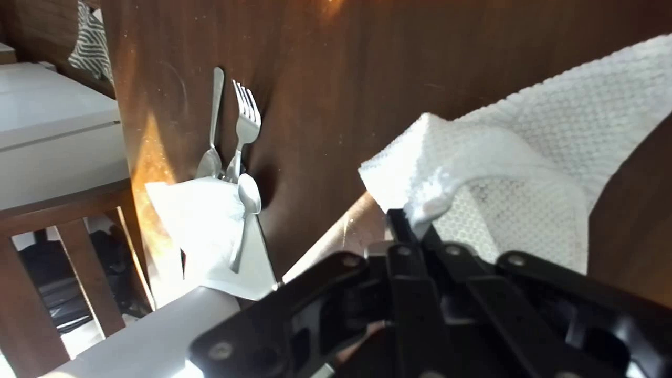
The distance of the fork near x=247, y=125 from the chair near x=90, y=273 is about 0.520 m.
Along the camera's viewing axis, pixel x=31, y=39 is 2.515 m out.
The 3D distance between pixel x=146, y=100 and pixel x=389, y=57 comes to 0.312 m.
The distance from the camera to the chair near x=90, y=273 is 0.682 m.
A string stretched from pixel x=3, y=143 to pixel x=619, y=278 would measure 2.044 m.
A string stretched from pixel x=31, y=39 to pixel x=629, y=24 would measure 3.293 m.
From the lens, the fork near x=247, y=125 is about 0.362 m away.
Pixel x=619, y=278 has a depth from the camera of 0.234 m.
